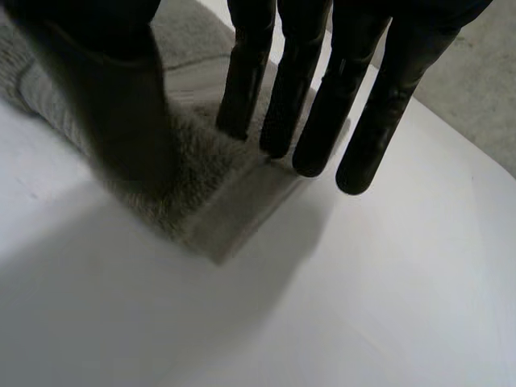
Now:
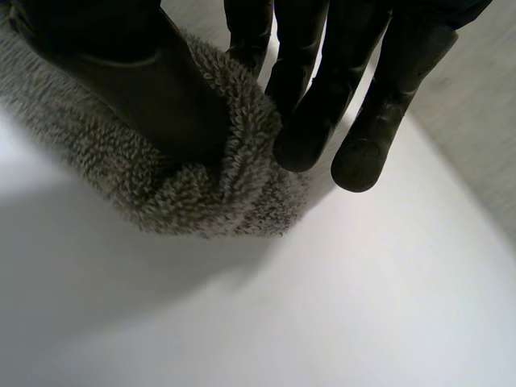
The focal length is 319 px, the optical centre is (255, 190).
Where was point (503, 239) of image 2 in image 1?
[445, 125]
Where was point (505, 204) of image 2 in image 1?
[438, 91]
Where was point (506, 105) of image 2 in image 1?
out of view
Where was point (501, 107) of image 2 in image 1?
out of view
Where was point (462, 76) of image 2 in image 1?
out of view
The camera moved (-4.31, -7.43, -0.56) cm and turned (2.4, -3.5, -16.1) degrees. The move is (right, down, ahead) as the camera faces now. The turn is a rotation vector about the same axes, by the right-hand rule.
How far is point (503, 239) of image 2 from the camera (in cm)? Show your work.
Same point in image 1: (445, 125)
Lens distortion: small
Without the rotation = (445, 125) rotated by (-2.4, 3.5, 16.1) degrees = (481, 196)
Shift in y = 196 - 239 = -43 px
Pixels from centre = 196 - 190 = 6 px
Depth = (focal length * move down - pixels from centre * move ahead) / shift = (319 * (-7.43) - 6 * (-0.56)) / (-43) = (-2370.17 - (-3.36)) / (-43) = -2366.81 / (-43) = 55.0 cm
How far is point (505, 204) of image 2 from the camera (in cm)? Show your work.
Same point in image 1: (438, 91)
Lens distortion: small
Without the rotation = (438, 91) rotated by (-2.4, 3.5, 16.1) degrees = (482, 160)
Shift in y = 160 - 204 = -44 px
Pixels from centre = 160 - 190 = -30 px
Depth = (focal length * move down - pixels from centre * move ahead) / shift = (319 * (-7.43) - (-30) * (-0.56)) / (-44) = (-2370.17 - 16.8) / (-44) = -2386.97 / (-44) = 54.2 cm
